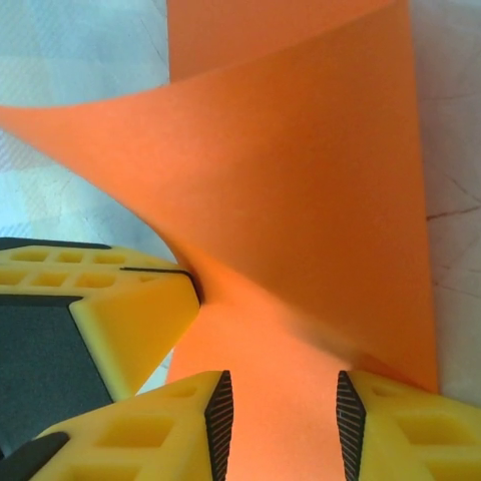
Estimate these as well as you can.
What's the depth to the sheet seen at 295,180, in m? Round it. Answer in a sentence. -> Its depth is about 0.08 metres.
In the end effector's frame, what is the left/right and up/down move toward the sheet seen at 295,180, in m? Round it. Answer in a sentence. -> Move the gripper 0.00 metres to the right and 0.05 metres up.
